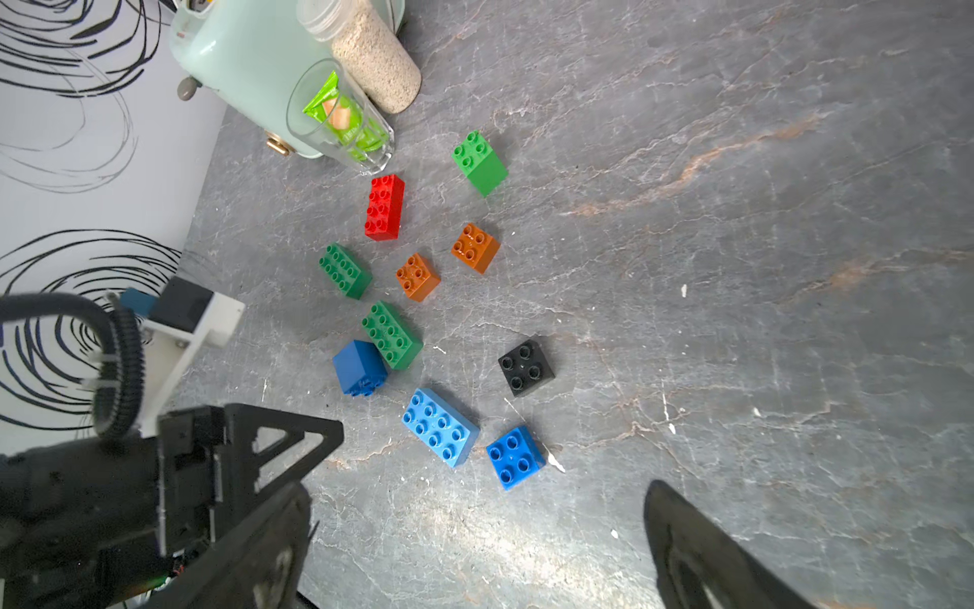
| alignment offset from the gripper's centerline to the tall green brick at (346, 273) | Left 14.4 centimetres; down 5.1 centimetres |
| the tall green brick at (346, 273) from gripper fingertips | 31.9 centimetres |
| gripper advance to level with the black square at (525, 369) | 15.2 centimetres |
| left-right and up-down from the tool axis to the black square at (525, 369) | Right 3.6 centimetres; down 7.2 centimetres |
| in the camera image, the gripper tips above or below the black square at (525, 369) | Below |
